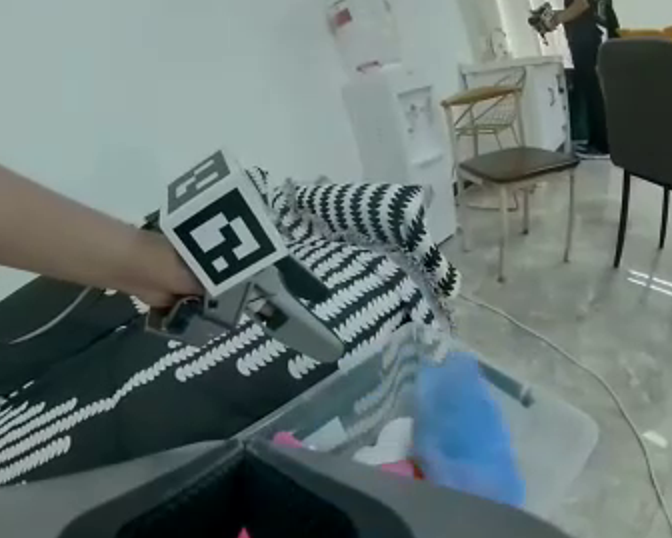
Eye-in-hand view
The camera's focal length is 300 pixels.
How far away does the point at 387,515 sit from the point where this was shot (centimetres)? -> approximately 6.1 centimetres
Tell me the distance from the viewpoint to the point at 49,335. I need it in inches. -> approximately 27.1 inches
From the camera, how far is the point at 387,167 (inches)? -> approximately 56.6 inches
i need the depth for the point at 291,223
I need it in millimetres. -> approximately 1062 millimetres
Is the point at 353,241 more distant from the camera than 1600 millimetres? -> no
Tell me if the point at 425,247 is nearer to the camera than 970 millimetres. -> yes
